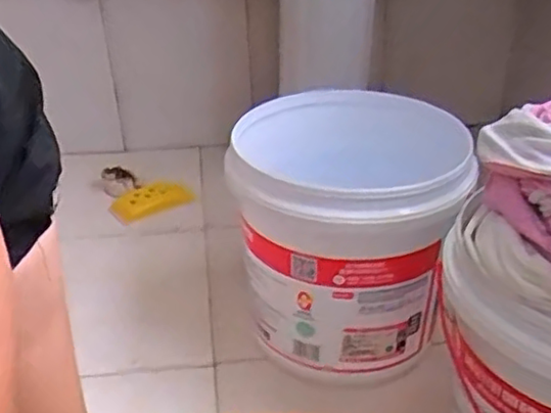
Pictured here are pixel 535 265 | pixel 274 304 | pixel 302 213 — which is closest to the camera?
pixel 535 265

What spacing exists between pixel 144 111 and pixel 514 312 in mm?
923

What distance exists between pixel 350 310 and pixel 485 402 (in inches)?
7.20

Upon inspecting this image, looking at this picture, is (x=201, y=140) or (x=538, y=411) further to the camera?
(x=201, y=140)

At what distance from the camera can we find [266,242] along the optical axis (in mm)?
721

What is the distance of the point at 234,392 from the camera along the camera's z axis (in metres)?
0.839

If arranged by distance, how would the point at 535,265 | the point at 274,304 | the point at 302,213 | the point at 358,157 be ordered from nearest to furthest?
the point at 535,265
the point at 302,213
the point at 274,304
the point at 358,157

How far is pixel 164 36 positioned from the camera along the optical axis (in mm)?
1265

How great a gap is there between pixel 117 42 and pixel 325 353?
78.8 cm

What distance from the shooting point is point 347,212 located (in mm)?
649

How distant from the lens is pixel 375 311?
2.339 ft

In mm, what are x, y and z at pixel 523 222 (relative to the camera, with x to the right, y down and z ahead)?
(180, 11, 499)

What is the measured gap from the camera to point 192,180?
1308 mm

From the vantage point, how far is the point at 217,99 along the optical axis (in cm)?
128.4

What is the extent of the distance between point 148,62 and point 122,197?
0.906 ft

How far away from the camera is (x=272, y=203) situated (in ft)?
2.249

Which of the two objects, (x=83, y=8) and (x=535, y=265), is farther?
(x=83, y=8)

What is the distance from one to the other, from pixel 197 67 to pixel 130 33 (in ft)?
0.486

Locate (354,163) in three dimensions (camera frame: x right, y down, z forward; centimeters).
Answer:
(10.2, -5.6, 89.5)

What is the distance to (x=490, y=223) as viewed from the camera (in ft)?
1.710

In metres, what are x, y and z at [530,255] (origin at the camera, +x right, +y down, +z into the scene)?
(0.177, 0.034, 0.480)

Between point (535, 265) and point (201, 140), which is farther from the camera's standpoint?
point (201, 140)

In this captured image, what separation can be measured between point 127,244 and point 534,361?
2.339 ft
